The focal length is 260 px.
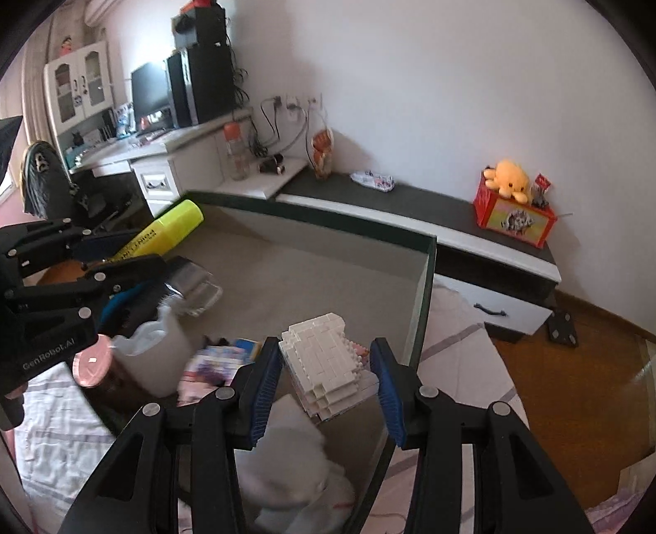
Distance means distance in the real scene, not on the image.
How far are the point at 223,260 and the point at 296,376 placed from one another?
195 millimetres

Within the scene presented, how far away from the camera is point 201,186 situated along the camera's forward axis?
0.94 metres

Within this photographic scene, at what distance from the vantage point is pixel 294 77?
896mm

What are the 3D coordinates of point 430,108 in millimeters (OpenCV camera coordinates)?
(405, -635, 816)

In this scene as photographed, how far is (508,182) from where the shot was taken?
2.328 feet

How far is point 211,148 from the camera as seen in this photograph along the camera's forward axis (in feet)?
3.00

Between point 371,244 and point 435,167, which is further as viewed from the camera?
point 435,167

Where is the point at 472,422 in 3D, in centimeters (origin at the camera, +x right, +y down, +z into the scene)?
(4.6, 4.8, 6.0)

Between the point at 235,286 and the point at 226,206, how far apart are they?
3.69 inches

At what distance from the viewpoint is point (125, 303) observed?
0.19 m

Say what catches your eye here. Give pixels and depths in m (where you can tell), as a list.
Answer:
- pink-lidded jar [95, 362]
- clear container [197, 283]
- white block model [325, 366]: 0.090 m
- low dark cabinet [412, 200]: 0.966 m
- striped bedsheet [56, 420]
- desk [155, 162]: 0.757 m

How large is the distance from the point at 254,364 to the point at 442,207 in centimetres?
102.1

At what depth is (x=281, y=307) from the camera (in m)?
0.21

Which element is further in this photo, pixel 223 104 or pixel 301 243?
pixel 223 104

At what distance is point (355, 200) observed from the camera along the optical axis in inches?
37.52

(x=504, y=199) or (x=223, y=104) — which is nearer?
(x=504, y=199)

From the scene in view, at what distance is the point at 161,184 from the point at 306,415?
3.417 ft

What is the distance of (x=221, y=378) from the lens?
0.402 ft
